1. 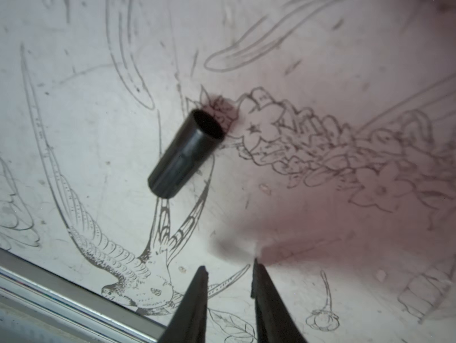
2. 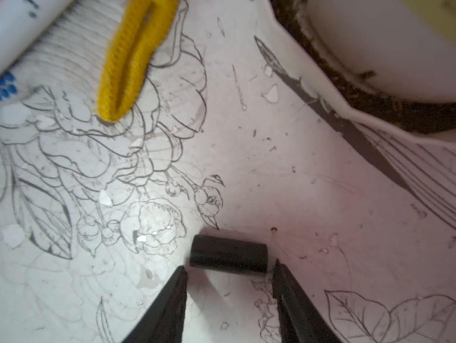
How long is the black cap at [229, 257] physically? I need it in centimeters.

about 3.6 cm

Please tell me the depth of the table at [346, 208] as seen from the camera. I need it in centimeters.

about 9.2 cm

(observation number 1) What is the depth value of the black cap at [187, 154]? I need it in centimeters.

about 6.4 cm

